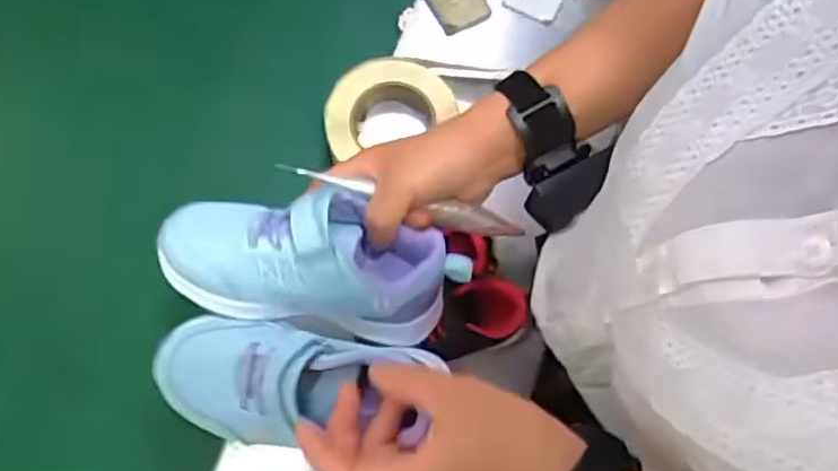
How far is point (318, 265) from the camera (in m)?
0.398
